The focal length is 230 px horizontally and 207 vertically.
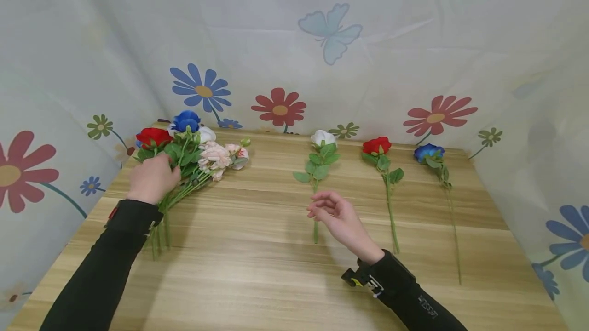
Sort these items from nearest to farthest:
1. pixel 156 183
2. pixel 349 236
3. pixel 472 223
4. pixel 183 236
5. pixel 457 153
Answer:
pixel 349 236 → pixel 156 183 → pixel 183 236 → pixel 472 223 → pixel 457 153

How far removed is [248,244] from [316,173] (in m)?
0.26

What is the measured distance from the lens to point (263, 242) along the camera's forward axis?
49.9 centimetres

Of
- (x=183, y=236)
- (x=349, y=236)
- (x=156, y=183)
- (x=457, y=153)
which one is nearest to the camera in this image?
(x=349, y=236)

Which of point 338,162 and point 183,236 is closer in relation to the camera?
point 183,236

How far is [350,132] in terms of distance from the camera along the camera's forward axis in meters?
0.70

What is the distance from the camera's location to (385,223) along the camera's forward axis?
0.55m

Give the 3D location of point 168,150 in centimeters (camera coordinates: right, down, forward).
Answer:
(-31.0, -3.9, 57.0)

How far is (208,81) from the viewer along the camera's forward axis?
1.888ft

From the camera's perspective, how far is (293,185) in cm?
60.0

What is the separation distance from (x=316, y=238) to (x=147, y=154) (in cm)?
48.5

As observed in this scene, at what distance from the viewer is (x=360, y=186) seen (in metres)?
0.61

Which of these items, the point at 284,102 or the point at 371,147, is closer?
the point at 284,102

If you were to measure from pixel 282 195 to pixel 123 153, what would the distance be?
48.0 centimetres

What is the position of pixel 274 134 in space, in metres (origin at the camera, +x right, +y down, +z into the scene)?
(-0.053, -0.110, 0.729)

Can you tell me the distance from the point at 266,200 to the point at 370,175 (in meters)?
0.30

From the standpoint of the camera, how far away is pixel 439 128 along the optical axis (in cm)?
64.5

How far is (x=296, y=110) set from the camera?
630 millimetres

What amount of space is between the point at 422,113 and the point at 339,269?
48.5 cm

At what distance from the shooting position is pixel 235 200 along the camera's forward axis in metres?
0.56

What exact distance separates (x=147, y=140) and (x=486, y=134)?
93.7 cm

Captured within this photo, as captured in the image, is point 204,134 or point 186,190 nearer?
point 186,190

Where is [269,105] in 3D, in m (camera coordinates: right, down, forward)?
(-0.058, -0.179, 0.613)
